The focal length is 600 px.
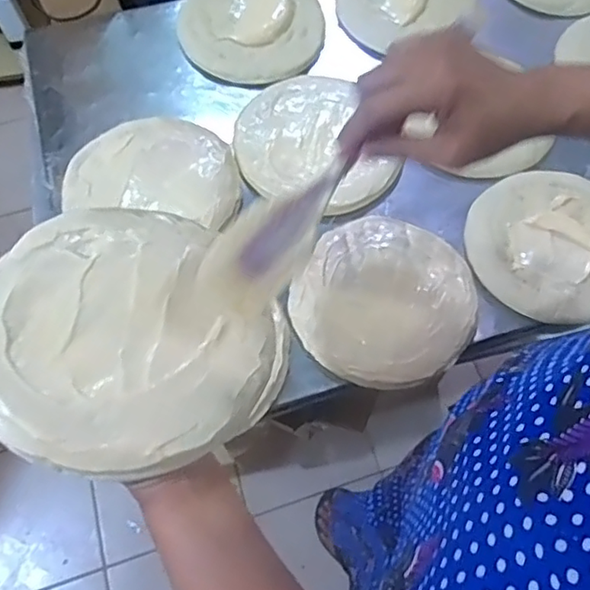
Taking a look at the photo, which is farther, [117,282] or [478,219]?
[478,219]

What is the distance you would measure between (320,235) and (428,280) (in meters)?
0.138

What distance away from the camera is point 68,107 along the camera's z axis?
80.3 cm

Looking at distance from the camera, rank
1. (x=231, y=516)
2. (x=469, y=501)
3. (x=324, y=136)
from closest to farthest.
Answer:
(x=469, y=501), (x=231, y=516), (x=324, y=136)

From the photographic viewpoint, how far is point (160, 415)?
1.312 ft

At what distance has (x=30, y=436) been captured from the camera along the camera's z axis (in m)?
0.376

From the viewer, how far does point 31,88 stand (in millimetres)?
821

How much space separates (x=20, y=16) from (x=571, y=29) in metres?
1.588

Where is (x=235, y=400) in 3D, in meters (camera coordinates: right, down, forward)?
(-0.038, 0.070, 0.419)

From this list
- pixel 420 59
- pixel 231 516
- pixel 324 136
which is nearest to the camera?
pixel 420 59

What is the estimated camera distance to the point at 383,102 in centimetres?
37.0

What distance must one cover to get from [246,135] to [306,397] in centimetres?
34.3

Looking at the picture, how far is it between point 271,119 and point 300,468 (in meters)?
0.868

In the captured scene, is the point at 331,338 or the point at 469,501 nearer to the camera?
the point at 469,501

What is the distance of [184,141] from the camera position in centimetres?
74.3

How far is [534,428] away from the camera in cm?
25.3

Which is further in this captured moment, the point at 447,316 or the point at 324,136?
the point at 324,136

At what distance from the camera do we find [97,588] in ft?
4.390

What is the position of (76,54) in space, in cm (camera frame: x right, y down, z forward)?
(-29.8, -33.3, 84.8)

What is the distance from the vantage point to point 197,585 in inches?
15.13

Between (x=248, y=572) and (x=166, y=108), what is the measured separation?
1.995 feet

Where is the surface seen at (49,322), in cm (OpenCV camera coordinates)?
(-15.8, 1.6, 41.3)

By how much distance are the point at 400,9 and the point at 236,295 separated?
0.630m
